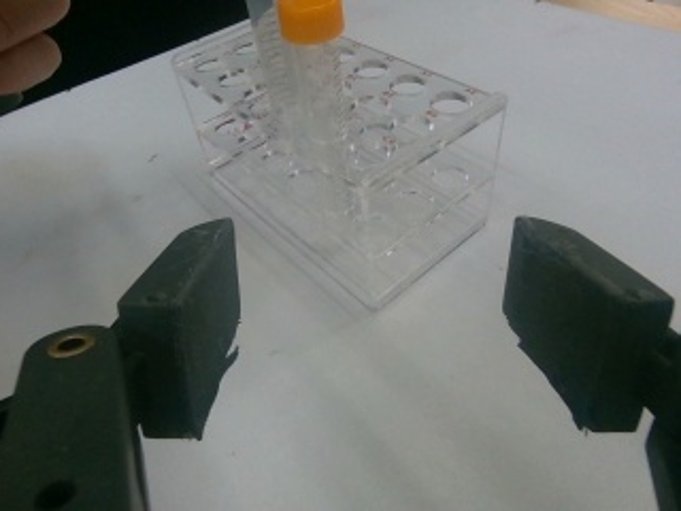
[request] Am I right that point (392, 480) is closer to the camera than point (605, 226), or not? Yes or no?
[reply] Yes.
[request] For this image, determine the depth of point (371, 397).
[reply] 7.2 inches.
[request] What depth does the camera see point (358, 156) at?
[reply] 7.0 inches.
[request] Compute the depth of point (152, 467) in camera coordinates.
[reply] 6.8 inches.
